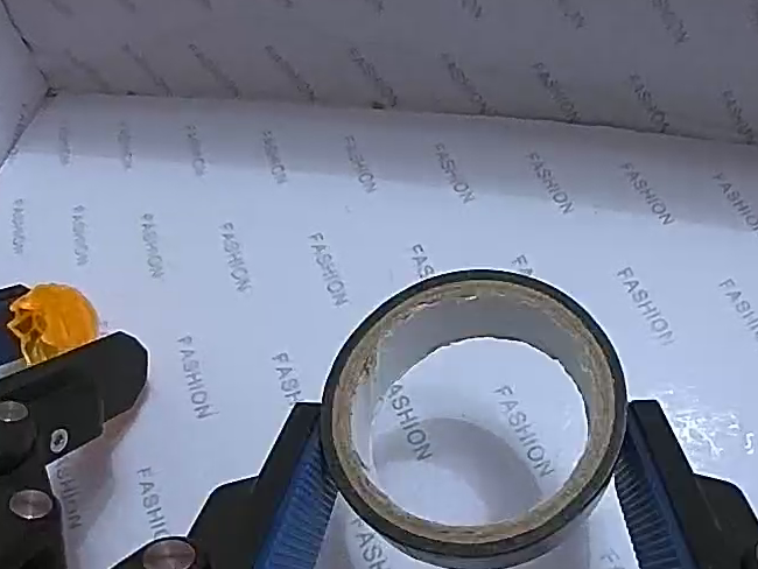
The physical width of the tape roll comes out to 4.8 centimetres.
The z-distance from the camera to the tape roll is 12.1 centimetres.
